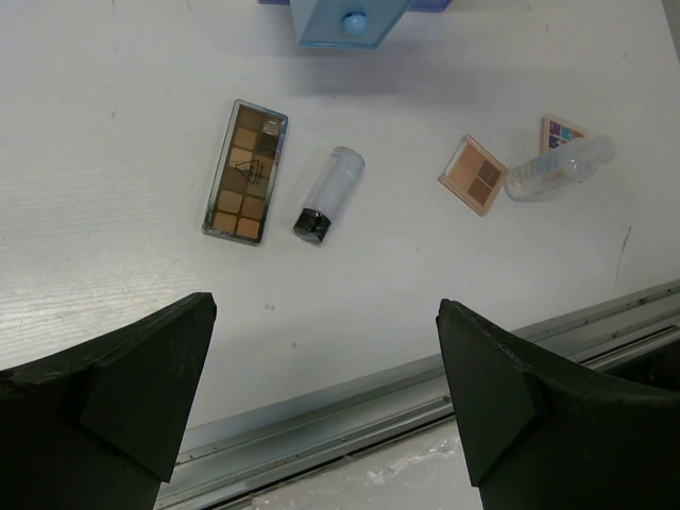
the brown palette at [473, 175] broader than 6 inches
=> No
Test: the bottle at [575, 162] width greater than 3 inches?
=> No
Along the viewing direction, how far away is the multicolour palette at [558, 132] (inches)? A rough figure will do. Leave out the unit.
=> 21
